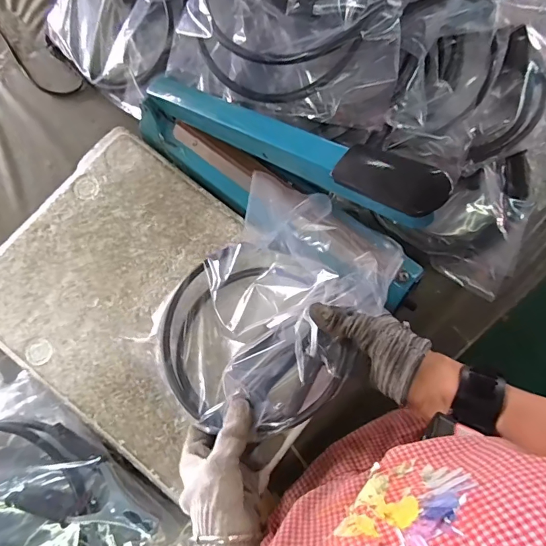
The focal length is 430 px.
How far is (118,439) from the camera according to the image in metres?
0.437

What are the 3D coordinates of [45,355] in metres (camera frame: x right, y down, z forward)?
(-0.246, 0.092, 0.461)

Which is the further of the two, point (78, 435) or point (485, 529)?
point (78, 435)

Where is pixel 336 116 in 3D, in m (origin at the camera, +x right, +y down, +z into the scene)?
(0.070, -0.169, 0.485)

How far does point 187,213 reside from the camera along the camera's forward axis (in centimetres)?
51.4

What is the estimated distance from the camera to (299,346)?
39.1 centimetres

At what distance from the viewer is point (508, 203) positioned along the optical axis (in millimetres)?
555

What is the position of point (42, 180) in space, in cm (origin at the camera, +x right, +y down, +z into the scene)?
(-31.2, -12.2, 60.0)

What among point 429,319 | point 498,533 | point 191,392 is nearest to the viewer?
point 498,533

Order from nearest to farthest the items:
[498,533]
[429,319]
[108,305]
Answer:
[498,533] → [108,305] → [429,319]

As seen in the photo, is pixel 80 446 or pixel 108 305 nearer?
pixel 80 446

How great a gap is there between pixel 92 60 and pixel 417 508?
2.218ft

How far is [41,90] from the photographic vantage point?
0.637 m

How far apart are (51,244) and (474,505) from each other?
488mm

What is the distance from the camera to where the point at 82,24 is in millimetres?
631

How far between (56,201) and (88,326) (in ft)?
0.523

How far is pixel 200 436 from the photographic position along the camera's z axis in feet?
1.307

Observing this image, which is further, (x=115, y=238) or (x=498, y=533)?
(x=115, y=238)

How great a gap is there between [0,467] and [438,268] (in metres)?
0.538

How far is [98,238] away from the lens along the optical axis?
504 millimetres

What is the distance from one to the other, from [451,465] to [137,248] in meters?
0.391

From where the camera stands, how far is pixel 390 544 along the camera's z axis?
216 mm

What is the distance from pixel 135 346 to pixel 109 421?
8.3cm
